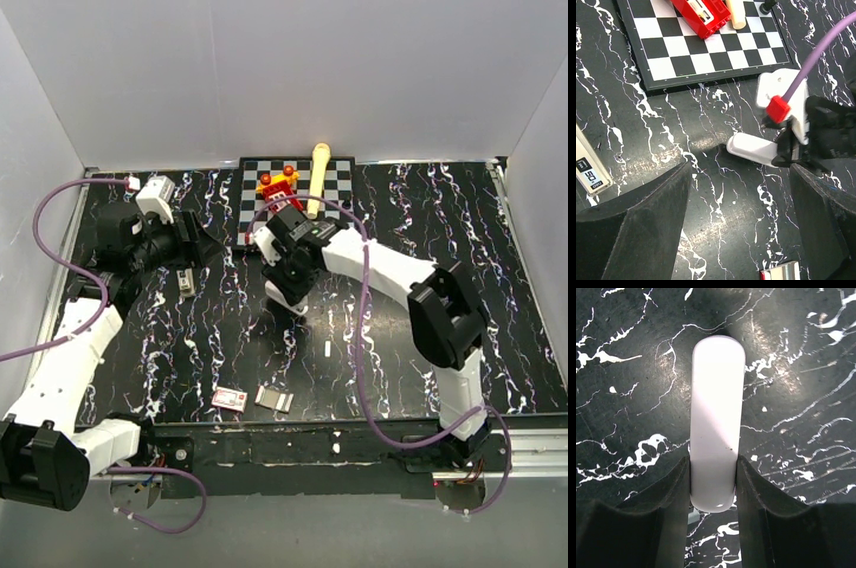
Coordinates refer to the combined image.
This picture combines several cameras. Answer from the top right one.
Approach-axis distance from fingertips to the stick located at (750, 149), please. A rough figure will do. ~0.14 m
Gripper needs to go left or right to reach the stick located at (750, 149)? right
